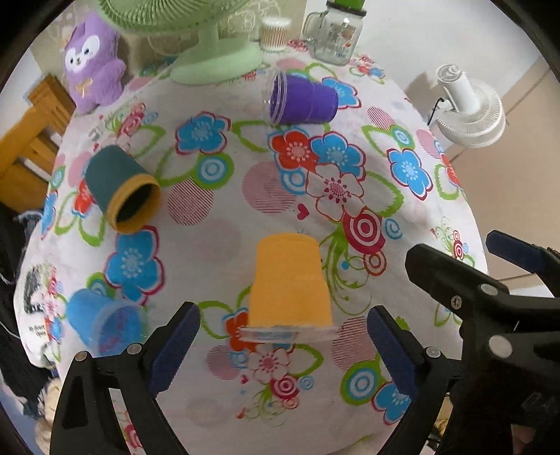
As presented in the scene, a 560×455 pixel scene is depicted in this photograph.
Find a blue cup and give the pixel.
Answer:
[102, 324]

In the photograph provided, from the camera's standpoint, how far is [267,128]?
0.248 metres

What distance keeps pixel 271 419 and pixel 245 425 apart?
0.029 meters

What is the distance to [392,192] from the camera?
24.3 cm

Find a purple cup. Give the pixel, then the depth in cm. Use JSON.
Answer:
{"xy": [303, 100], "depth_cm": 20.2}

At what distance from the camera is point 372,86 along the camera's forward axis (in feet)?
0.984

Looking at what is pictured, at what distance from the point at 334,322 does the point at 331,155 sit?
0.636 ft

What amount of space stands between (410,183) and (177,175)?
302mm

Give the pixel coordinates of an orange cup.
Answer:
(290, 285)

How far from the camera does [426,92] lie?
21.18 inches

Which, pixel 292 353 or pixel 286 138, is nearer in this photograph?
pixel 292 353

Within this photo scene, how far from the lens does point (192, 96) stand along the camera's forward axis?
255mm

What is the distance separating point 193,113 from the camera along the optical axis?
0.246m

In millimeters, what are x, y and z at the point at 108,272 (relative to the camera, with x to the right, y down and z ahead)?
(-201, 34, 189)

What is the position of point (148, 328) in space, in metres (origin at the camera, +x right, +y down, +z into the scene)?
(-0.140, 0.089, 0.182)

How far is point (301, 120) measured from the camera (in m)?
0.233

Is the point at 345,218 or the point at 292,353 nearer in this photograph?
the point at 292,353

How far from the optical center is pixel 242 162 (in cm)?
23.2

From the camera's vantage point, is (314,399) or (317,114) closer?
(314,399)

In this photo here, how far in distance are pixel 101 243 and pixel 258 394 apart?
25.0cm
